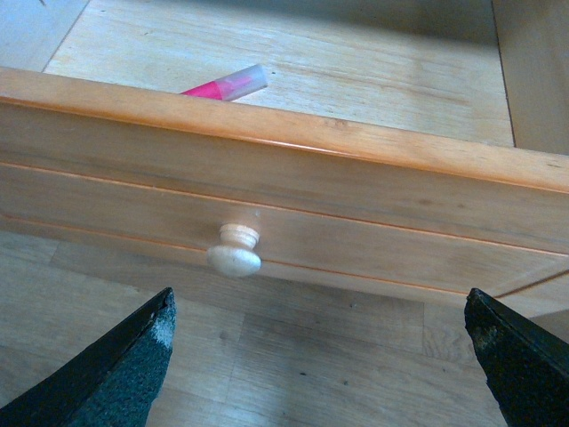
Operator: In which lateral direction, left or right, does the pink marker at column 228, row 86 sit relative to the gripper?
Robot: left
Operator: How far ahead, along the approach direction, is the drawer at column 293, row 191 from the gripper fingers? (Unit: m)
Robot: around 0.037 m
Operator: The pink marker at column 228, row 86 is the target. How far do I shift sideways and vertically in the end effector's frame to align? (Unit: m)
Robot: left: 0.048 m and up: 0.026 m
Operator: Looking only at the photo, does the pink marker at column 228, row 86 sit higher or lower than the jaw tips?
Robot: higher
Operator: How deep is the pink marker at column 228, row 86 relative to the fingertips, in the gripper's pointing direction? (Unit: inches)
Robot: around 7.1 in
